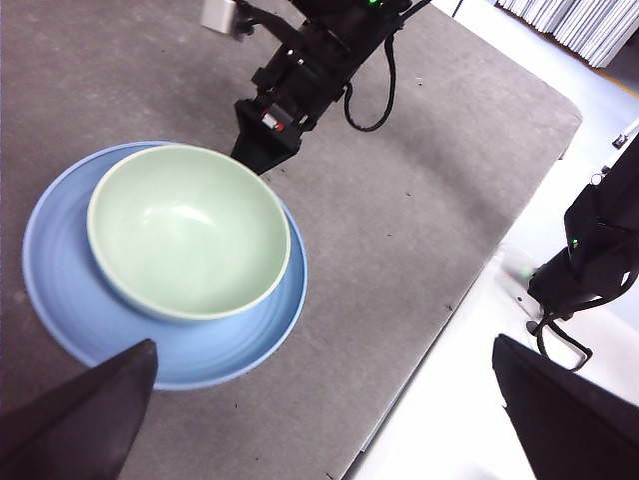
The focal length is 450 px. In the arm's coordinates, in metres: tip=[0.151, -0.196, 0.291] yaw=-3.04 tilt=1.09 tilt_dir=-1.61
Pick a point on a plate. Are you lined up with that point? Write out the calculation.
Plate: pixel (61, 290)
Going straight down, the gripper lands: below the image
Gap right in the image: about -0.139 m
Gap up in the image: about 0.121 m
Image right, in the arm's axes = (cos(yaw), sin(yaw)) = (cos(-3.04), sin(-3.04)) = (-0.995, -0.101)
Image up, in the arm's axes = (-sin(yaw), cos(yaw)) = (0.101, -0.995)
Move = gap right * image right + gap up * image up = -0.139 * (-0.995, -0.101) + 0.121 * (0.101, -0.995) = (0.151, -0.106) m
Goal = tip + move = (0.151, -0.196) + (0.151, -0.106) = (0.302, -0.302) m
Distance to move = sqrt(0.151^2 + (-0.106)^2) = 0.184 m
Lined up (within 0.02 m)? 0.184 >= 0.02, so no
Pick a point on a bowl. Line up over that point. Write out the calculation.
Bowl: pixel (185, 226)
Going straight down, the gripper lands: below the image
Gap right in the image: about -0.073 m
Gap up in the image: about 0.194 m
Image right, in the arm's axes = (cos(yaw), sin(yaw)) = (cos(-3.04), sin(-3.04)) = (-0.995, -0.101)
Image up, in the arm's axes = (-sin(yaw), cos(yaw)) = (0.101, -0.995)
Move = gap right * image right + gap up * image up = -0.073 * (-0.995, -0.101) + 0.194 * (0.101, -0.995) = (0.092, -0.186) m
Goal = tip + move = (0.151, -0.196) + (0.092, -0.186) = (0.243, -0.382) m
Distance to move = sqrt(0.092^2 + (-0.186)^2) = 0.208 m
Already lined up (within 0.02 m)? 0.208 >= 0.02, so no
